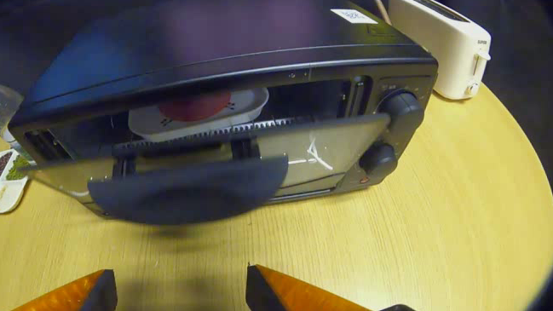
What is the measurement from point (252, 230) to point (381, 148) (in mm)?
153

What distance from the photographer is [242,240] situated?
26.0 centimetres

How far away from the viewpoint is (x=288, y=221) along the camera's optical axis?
0.917 ft

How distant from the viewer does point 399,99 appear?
169 mm

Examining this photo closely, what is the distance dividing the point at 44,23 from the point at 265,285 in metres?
0.71

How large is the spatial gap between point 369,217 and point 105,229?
29.2 centimetres

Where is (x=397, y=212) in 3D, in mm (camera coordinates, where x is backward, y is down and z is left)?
(-296, 73, -150)

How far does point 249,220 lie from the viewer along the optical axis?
0.903 ft

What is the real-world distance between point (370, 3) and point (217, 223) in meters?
0.81

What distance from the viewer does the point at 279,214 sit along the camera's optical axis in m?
0.28

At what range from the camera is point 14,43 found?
0.37 meters

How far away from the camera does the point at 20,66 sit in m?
0.42

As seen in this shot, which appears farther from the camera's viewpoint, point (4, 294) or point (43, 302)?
point (4, 294)

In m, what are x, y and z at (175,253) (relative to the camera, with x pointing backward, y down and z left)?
(-0.241, 0.112, 0.092)

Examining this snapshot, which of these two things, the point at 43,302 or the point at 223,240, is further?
the point at 223,240

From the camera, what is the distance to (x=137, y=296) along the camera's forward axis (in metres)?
0.20

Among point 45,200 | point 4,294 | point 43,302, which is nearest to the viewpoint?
point 43,302

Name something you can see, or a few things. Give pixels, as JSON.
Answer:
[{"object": "table", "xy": [436, 226]}]
